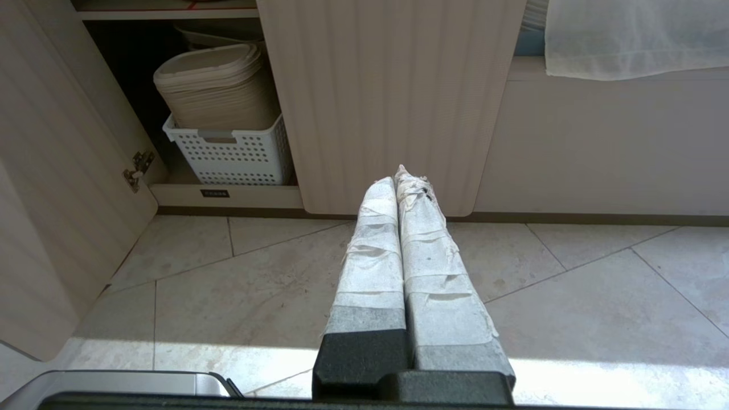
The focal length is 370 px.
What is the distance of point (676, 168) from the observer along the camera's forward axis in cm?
77.5

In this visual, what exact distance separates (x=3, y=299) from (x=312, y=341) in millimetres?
528

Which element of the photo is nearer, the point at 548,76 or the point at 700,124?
the point at 548,76

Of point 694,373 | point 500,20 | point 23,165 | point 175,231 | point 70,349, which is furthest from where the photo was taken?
point 175,231

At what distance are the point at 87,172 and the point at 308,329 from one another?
1.814 ft

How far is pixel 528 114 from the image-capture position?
0.697 meters

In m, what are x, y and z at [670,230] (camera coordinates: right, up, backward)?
(0.752, -0.064, -0.906)

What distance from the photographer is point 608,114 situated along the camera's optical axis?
2.261ft

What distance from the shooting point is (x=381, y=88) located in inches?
26.04

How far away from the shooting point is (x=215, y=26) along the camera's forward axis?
84.7 centimetres

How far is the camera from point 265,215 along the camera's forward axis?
3.240ft

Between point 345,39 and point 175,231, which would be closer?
point 345,39

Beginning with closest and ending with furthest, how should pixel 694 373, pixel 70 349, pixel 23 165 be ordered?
pixel 23 165 < pixel 694 373 < pixel 70 349

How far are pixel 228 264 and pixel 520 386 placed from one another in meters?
0.685

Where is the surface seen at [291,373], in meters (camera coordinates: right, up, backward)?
(-0.148, -0.324, -0.706)

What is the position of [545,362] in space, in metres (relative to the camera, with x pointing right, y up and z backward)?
(0.340, -0.301, -0.700)

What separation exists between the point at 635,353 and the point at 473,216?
16.85 inches

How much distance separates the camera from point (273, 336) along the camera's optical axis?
2.490 feet

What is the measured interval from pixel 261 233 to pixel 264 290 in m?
0.171

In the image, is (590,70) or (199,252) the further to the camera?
(199,252)

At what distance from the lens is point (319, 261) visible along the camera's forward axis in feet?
2.906

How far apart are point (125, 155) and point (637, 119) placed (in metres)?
1.076

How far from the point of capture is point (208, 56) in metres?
0.772
